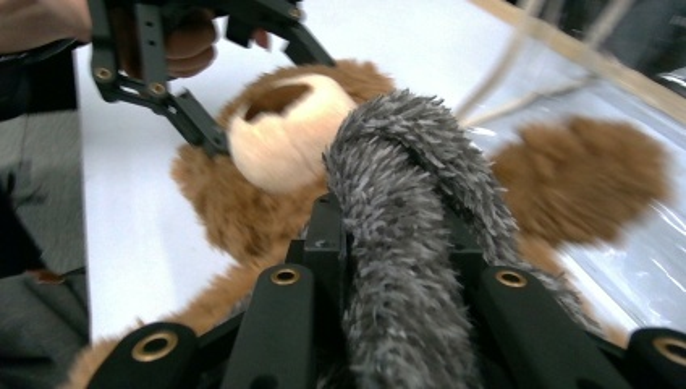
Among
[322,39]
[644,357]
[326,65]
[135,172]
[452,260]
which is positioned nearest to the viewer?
[644,357]

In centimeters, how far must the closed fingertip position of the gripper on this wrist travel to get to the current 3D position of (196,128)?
10.9

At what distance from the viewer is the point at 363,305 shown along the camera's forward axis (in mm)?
69

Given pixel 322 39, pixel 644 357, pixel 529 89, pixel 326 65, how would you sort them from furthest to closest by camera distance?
pixel 322 39, pixel 529 89, pixel 326 65, pixel 644 357

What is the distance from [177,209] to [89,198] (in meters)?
0.072

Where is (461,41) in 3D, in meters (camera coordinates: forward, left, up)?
(0.429, -0.146, 0.187)

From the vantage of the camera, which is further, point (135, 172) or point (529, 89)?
point (529, 89)

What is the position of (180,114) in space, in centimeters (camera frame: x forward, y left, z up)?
(17.6, 8.2, 4.0)

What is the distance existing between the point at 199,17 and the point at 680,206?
366mm

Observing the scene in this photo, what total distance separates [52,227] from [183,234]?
3.609 feet

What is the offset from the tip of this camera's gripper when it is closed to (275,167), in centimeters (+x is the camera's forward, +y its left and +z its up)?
(4.3, 3.8, 1.8)

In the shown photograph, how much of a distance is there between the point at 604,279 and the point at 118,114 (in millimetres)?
421

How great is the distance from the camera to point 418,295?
0.066m

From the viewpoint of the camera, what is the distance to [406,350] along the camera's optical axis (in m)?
0.060

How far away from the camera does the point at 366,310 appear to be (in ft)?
0.221

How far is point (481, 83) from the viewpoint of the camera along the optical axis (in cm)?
37.2

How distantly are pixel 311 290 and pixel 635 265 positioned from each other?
26.6cm

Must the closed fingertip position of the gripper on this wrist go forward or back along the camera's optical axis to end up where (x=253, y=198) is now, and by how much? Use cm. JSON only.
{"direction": "forward", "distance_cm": 5.2}

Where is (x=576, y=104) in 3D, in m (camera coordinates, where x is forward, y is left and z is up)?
(0.347, -0.233, 0.089)

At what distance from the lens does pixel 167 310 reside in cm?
21.5

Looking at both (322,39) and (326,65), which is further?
(322,39)

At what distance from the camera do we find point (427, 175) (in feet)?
0.295

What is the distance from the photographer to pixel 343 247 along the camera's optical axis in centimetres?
7.9

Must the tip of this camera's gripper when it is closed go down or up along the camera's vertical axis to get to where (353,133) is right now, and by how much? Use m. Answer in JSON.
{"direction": "up", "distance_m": 0.024}

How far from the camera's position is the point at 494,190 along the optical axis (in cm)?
9.4

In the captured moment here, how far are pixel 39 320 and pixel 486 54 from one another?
0.512 m

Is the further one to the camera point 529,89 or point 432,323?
point 529,89
